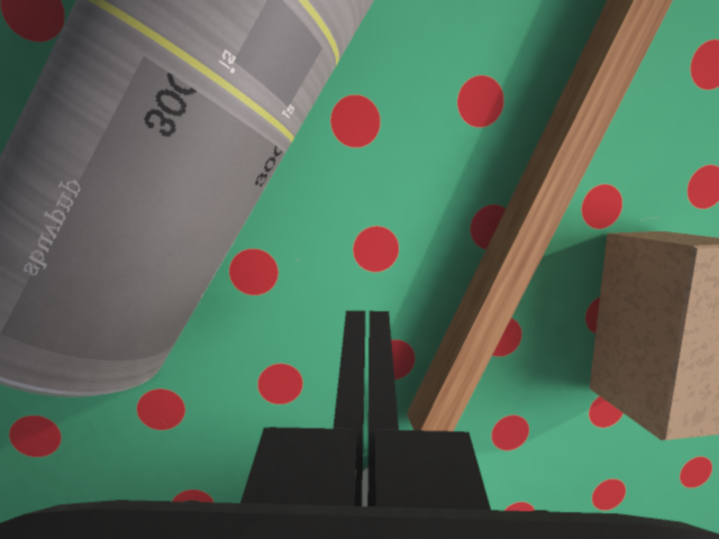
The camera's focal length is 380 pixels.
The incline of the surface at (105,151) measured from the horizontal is 3°.
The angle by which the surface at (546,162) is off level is 89°.
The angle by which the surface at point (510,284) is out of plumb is 90°.
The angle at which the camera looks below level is 76°.
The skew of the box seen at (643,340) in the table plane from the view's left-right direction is 89°.
